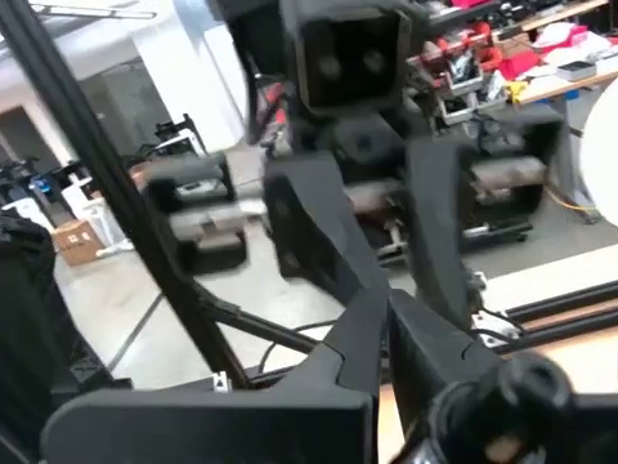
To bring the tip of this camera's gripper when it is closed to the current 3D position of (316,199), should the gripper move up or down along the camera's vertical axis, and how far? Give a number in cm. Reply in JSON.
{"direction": "up", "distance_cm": 3.2}

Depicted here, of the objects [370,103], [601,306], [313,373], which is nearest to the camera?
[313,373]

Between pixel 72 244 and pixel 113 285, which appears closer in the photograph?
pixel 113 285

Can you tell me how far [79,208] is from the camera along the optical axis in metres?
4.388

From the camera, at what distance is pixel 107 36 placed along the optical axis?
16.788 feet

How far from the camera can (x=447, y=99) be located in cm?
197.8

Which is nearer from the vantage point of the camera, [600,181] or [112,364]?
[600,181]

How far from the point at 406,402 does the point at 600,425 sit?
0.052 meters

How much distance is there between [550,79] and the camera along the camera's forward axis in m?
2.004

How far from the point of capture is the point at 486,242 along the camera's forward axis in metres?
2.260

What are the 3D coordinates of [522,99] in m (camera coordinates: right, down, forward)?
(1.053, -0.652, 1.970)

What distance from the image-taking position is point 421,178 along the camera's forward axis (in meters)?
0.162

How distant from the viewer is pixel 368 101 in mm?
189

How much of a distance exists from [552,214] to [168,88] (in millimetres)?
4756

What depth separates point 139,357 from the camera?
269.6 centimetres

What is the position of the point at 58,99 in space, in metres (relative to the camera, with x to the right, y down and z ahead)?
(-0.278, -0.147, 0.482)

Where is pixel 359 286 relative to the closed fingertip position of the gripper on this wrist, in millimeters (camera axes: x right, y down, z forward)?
(-1, -1, 30)

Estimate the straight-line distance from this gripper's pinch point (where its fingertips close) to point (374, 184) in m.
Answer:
0.087

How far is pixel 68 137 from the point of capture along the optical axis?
499 millimetres

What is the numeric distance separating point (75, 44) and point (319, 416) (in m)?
6.162

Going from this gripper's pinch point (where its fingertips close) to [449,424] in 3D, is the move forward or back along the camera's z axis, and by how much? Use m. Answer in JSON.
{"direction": "back", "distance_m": 0.050}

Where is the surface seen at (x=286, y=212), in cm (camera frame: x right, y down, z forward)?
(-0.9, -0.8, 17.0)

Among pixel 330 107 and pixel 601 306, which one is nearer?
pixel 330 107

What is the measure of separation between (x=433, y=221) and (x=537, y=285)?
2.145 feet

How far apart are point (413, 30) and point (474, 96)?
2.005 metres

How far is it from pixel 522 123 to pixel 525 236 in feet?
7.496

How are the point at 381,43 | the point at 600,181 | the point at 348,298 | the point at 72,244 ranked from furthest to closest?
the point at 72,244
the point at 600,181
the point at 381,43
the point at 348,298
